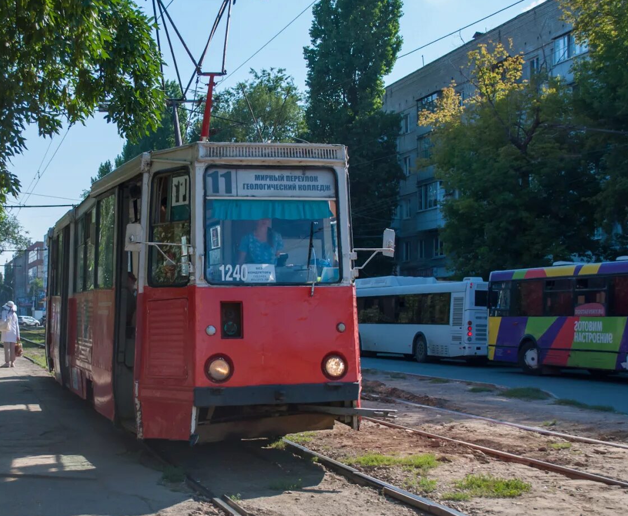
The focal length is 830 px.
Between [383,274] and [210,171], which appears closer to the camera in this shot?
[210,171]

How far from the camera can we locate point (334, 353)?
7.79 m

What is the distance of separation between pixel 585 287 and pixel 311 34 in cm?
3011

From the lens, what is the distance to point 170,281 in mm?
7876

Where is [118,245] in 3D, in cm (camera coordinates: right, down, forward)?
(-217, -14, 917)

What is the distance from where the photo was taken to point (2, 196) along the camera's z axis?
13449 millimetres

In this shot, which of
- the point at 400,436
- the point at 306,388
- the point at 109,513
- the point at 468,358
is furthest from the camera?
the point at 468,358

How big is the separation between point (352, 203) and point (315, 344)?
3921cm

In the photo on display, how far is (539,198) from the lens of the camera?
31192 millimetres

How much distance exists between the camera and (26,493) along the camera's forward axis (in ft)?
23.0

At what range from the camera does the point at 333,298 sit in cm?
785

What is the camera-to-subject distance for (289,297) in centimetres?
771

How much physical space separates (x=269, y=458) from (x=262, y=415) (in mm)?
1072

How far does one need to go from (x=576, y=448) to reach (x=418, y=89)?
42226 mm

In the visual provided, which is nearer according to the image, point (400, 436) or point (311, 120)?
point (400, 436)

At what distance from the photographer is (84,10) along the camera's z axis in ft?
28.9

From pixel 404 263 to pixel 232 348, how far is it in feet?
146

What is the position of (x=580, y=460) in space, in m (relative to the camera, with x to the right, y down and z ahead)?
(2.74, 2.09, 8.52)

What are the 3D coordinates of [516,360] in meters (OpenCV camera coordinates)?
(5.55, 2.81, 22.57)

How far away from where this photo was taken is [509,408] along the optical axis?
13510mm

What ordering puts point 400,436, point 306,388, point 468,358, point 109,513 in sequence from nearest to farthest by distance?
point 109,513
point 306,388
point 400,436
point 468,358

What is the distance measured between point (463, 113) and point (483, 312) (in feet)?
39.0

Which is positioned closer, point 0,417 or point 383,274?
point 0,417
